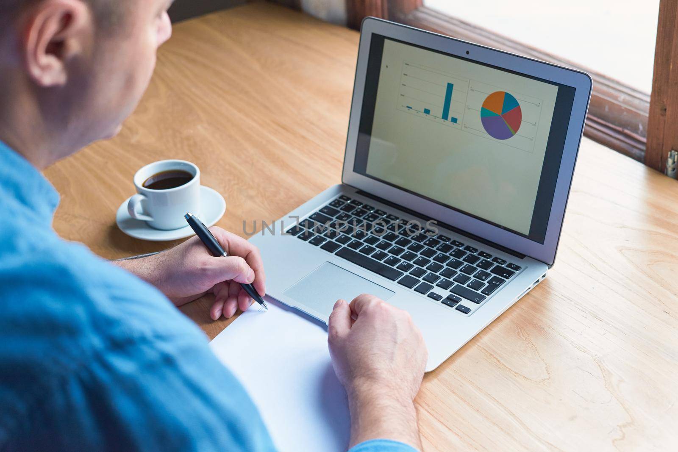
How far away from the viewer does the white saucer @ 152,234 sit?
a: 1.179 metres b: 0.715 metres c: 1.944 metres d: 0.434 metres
a
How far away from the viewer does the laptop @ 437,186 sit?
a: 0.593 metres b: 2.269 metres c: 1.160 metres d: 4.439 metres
c
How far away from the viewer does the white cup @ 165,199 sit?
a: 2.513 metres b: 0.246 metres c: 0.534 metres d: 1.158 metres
d
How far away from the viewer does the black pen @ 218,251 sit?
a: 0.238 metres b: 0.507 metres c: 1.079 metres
c
